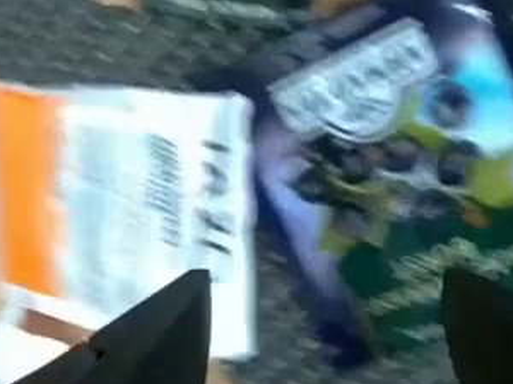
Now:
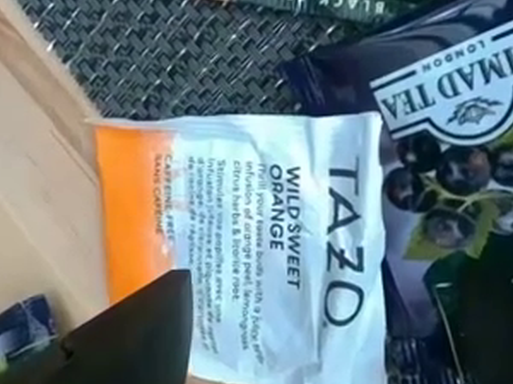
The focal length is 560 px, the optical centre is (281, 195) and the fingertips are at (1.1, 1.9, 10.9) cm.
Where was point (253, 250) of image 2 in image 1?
[134, 211]
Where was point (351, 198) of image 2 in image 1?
[224, 170]
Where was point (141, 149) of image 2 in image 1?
[38, 114]
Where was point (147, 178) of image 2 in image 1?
[44, 141]
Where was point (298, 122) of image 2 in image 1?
[178, 98]
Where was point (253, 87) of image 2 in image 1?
[151, 77]
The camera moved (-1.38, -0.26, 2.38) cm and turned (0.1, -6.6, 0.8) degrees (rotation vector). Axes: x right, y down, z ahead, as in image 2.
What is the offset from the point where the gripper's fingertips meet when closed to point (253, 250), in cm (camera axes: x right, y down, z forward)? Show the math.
Match in image 1: (134, 211)
Lens distortion: small
Without the rotation = (134, 211) rotated by (-0.1, 6.6, -0.8) degrees = (201, 213)
Shift in x = 201 - 253 = -52 px
Pixels from centre = 201 - 281 = -80 px
Depth = (focal length * move right - pixels from centre * move ahead) / shift = (560 * (-1.38) - (-80) * 2.38) / (-52) = (-772.8 - (-190.4)) / (-52) = -582.4 / (-52) = 11.2 cm
Right of the camera = (x - centre x) * depth / focal length = (253 - 281) * 11.2 / 560 = -0.6 cm
Down from the camera = (y - centre y) * depth / focal length = (250 - 195) * 11.2 / 560 = 1.1 cm
From the fingertips = (right, down, depth) - fingertips = (-0.6, 1.1, 11.2) - (1.1, 1.9, 10.9) = (-1.7, -0.8, 0.3) cm
Between the fingers? maybe
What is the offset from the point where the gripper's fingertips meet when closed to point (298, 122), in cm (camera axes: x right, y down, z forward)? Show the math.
Match in image 1: (178, 98)
Lens distortion: small
Without the rotation = (178, 98) rotated by (-0.1, 6.6, -0.8) degrees = (242, 101)
Shift in x = 242 - 298 = -56 px
Pixels from centre = 242 - 281 = -39 px
Depth = (focal length * move right - pixels from centre * move ahead) / shift = (560 * (-1.38) - (-39) * 2.38) / (-56) = (-772.8 - (-92.82)) / (-56) = -679.98 / (-56) = 12.1 cm
Right of the camera = (x - centre x) * depth / focal length = (298 - 281) * 12.1 / 560 = 0.4 cm
Down from the camera = (y - centre y) * depth / focal length = (122 - 195) * 12.1 / 560 = -1.6 cm
From the fingertips = (right, down, depth) - fingertips = (0.4, -1.6, 12.1) - (1.1, 1.9, 10.9) = (-0.7, -3.5, 1.2) cm
Between the fingers? no
